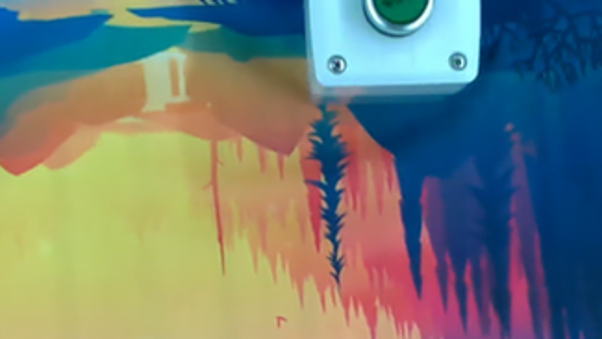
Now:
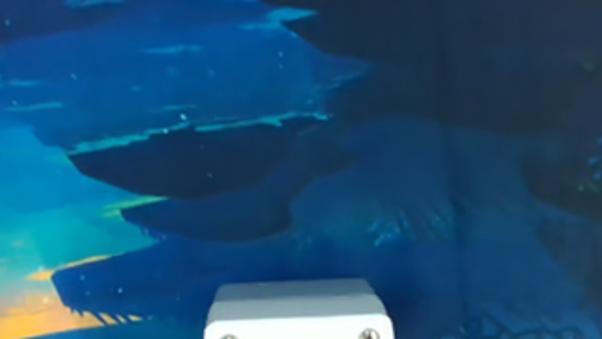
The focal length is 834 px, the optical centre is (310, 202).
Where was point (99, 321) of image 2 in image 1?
[200, 1]
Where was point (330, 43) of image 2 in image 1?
out of view
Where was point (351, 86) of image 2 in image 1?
out of view
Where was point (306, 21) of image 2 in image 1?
out of view
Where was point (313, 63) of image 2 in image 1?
out of view
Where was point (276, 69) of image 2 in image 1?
out of view
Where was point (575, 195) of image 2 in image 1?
out of view
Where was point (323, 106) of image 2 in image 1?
out of view
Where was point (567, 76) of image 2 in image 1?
out of view
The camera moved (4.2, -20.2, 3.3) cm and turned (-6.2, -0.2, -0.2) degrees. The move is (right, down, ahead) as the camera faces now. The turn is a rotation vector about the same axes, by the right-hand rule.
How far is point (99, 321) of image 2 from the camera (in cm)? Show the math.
Match in image 1: (200, 1)
Lens distortion: small
Without the rotation = (200, 1) rotated by (6.2, 0.2, 0.2) degrees = (200, -98)
Shift in y = -98 − 321 = -419 px
Pixels from centre = -98 − 202 = -300 px
Depth = (focal length × move down − pixels from centre × move ahead) ÷ shift = (834 × (-20.2) − (-300) × 3.3) ÷ (-419) = (-16846.8 − (-990)) ÷ (-419) = -15856.8 ÷ (-419) = 37.8 cm
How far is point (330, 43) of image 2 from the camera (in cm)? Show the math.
Match in image 1: out of view, so can't triangulate
Depth by eye ≈ 37.2 cm
